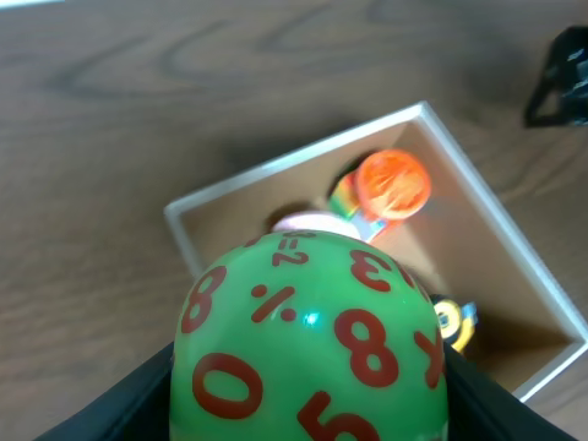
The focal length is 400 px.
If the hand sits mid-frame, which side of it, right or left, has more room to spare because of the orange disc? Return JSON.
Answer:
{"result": "left"}
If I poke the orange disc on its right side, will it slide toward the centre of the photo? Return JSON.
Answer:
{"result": "yes"}
